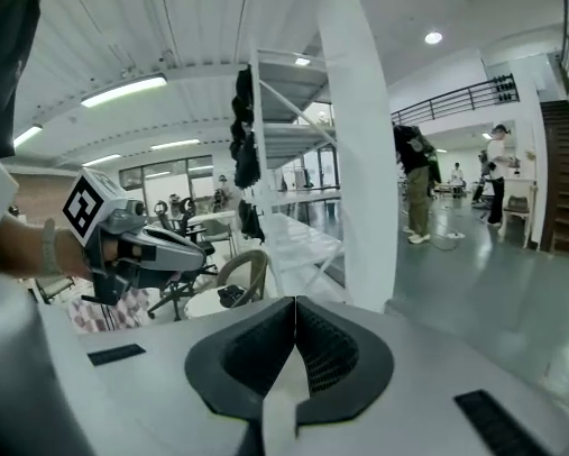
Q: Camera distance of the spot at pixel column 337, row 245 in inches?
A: 50.5 in
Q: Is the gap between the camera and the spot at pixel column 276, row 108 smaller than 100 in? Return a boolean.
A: true
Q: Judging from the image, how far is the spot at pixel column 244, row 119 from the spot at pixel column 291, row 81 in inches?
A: 17.2 in
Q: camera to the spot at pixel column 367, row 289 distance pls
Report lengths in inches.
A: 36.8 in
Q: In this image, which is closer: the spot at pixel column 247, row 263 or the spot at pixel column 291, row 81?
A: the spot at pixel column 291, row 81
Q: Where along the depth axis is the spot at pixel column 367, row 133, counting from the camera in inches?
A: 28.7 in
